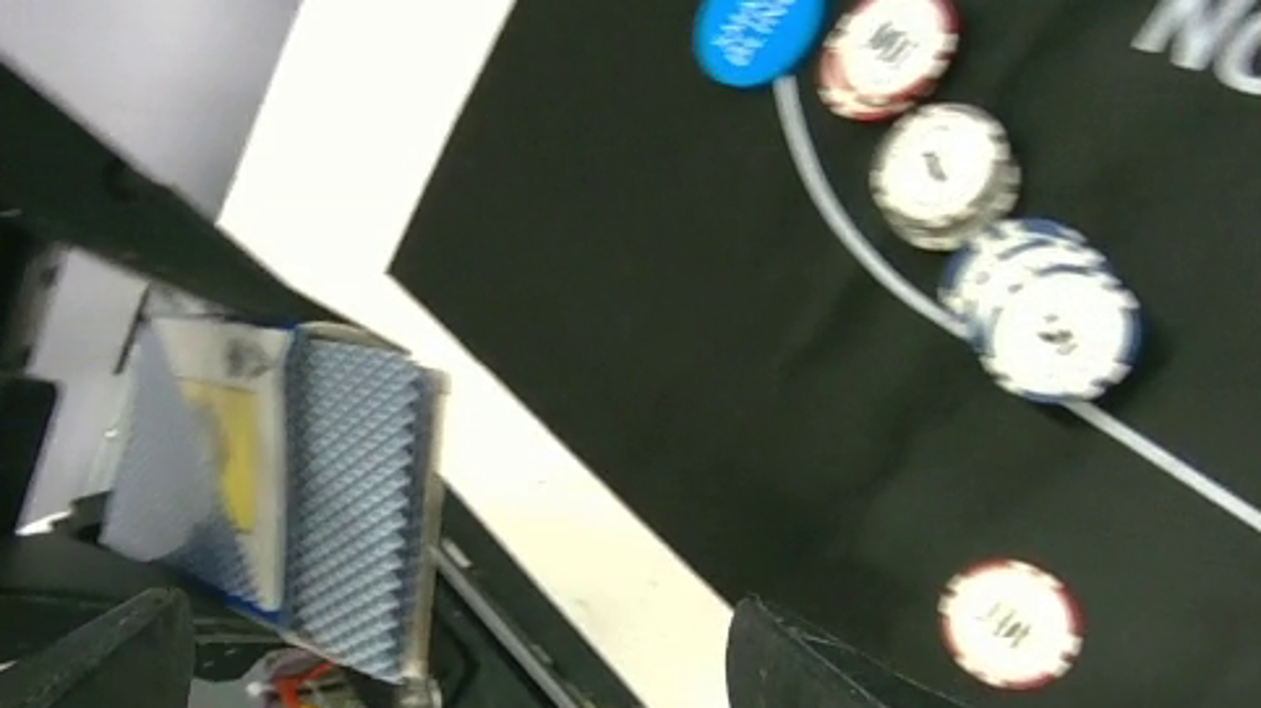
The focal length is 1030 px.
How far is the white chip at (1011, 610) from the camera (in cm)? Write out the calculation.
Actual span ≈ 3.9 cm
Opposite edges: (1011, 563), (1011, 688)
Span in pixels = 688 − 563 = 125 px
Distance = focal length × actual span ÷ span in pixels = 1030 × 3.9 ÷ 125 = 32.1 cm
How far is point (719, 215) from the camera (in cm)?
40.3
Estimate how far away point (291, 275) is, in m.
0.604
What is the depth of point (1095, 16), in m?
0.311
